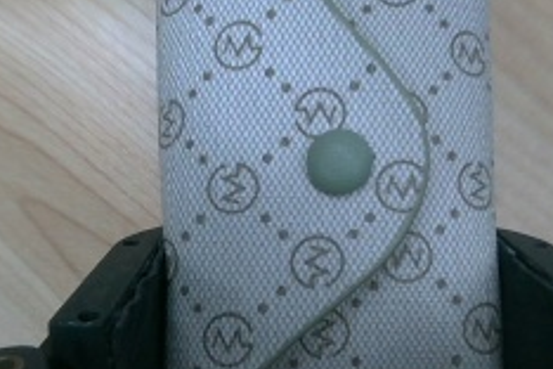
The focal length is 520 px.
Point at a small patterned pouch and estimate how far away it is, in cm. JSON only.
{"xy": [322, 169], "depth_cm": 7.3}
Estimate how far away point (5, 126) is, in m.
0.131
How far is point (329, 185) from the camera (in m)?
0.073
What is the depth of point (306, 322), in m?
0.073
